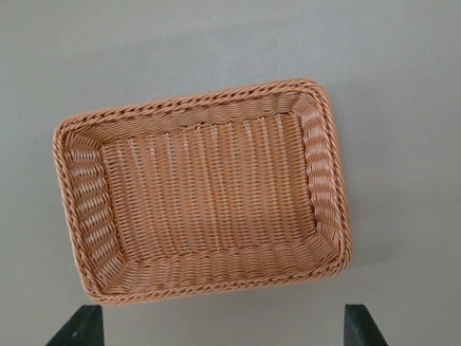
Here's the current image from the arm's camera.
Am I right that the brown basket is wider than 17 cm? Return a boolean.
True
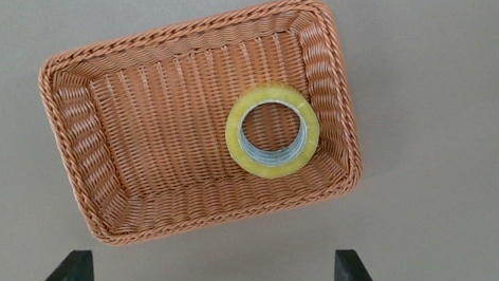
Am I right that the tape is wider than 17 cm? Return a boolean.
False
